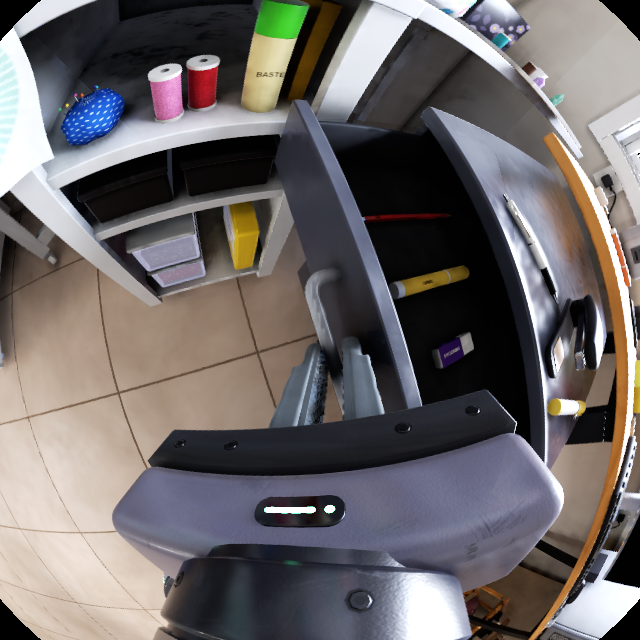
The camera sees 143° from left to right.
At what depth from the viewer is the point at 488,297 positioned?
303 mm

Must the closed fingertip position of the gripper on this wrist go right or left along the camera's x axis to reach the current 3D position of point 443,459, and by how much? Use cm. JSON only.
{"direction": "right", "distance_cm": 1.6}

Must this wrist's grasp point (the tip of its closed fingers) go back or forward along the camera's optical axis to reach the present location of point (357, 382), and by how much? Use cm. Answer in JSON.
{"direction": "back", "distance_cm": 7.1}

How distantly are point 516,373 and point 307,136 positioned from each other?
410 mm

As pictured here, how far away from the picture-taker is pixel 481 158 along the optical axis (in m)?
0.203

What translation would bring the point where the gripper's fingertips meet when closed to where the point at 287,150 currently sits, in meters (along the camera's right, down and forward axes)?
(-0.042, -0.185, 0.019)

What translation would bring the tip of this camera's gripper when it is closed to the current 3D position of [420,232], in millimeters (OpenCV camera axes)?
(108, -129, 92)

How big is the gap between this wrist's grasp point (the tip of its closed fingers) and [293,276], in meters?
0.652

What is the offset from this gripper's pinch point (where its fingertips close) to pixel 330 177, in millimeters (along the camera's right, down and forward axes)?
(-4, -123, -27)

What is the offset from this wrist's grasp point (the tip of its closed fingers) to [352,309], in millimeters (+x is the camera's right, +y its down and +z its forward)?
(12, -33, -4)

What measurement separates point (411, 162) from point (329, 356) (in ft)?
0.943

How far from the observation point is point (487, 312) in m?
0.297

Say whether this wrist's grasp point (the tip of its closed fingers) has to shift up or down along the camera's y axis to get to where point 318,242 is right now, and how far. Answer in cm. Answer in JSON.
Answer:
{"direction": "up", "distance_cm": 8.8}

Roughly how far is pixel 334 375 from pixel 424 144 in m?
0.290

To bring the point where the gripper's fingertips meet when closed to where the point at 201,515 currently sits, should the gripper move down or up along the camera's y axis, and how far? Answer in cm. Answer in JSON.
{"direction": "down", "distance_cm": 1.8}

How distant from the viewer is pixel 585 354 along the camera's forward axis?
14.2cm

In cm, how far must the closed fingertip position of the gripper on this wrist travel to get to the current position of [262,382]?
59.2

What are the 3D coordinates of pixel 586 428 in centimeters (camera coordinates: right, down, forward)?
(42.9, 17.5, 22.2)

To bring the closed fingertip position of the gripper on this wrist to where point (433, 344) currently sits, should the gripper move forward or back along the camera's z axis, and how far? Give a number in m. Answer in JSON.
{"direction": "forward", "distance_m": 0.071}

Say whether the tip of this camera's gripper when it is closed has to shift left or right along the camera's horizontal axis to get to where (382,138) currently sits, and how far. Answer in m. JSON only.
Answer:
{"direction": "right", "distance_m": 0.057}
